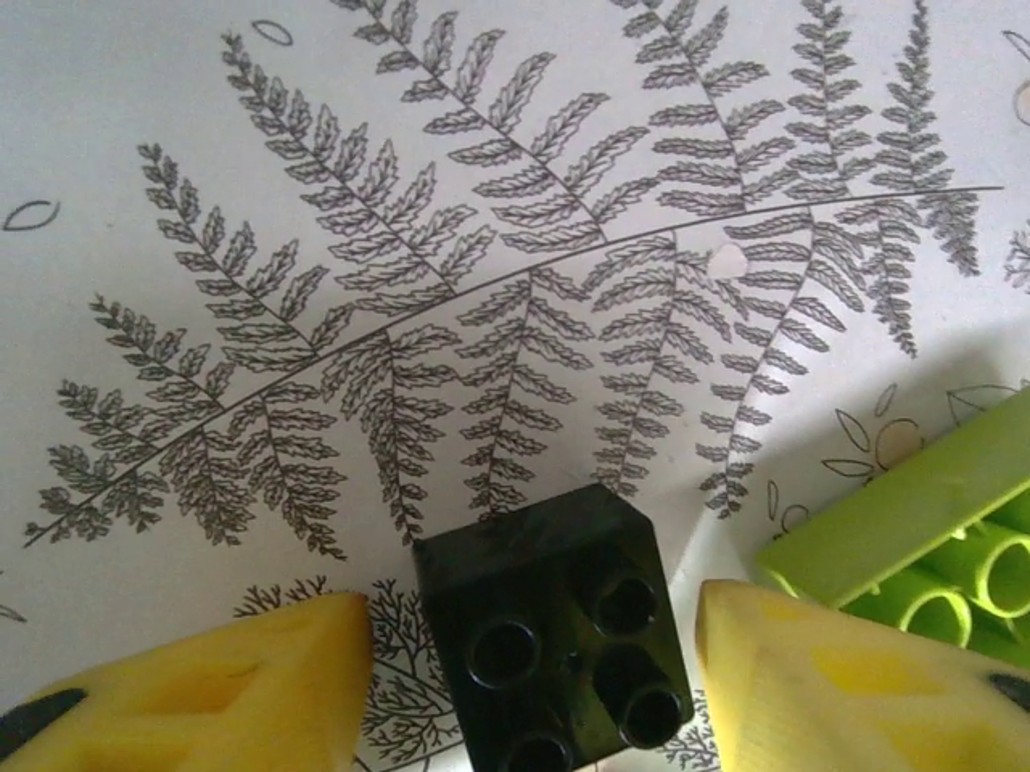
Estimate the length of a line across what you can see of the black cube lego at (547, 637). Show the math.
True span ≈ 3.1 cm
Endpoints: (441, 666), (670, 604)
Apparent span = √((670 - 441)² + (666 - 604)²) = 237 px
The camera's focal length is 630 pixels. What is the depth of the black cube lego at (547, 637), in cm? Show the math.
Distance from the camera = focal length × true span / apparent span = 630 × 3.1 / 237 = 8.2 cm
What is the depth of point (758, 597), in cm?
8.3
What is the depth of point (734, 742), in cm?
7.6
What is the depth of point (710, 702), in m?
0.081
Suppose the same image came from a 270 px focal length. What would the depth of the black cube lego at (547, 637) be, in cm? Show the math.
Distance from the camera = focal length × true span / apparent span = 270 × 3.1 / 237 = 3.5 cm
